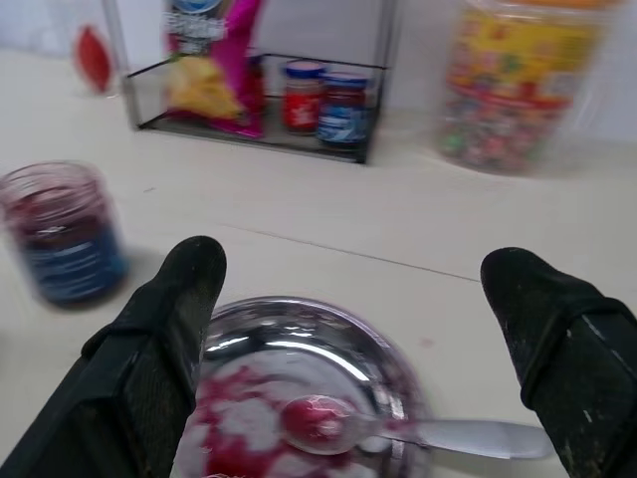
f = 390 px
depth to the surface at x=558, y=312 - 0.070 meters.
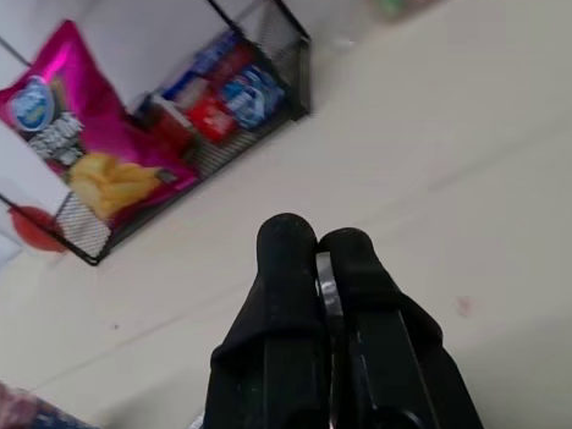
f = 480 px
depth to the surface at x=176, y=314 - 0.333 meters.
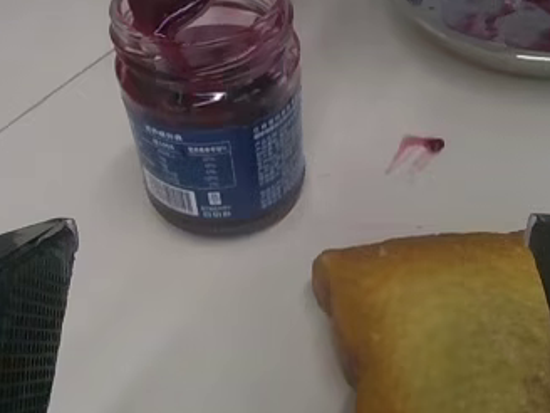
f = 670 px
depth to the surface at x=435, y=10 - 0.310 meters.
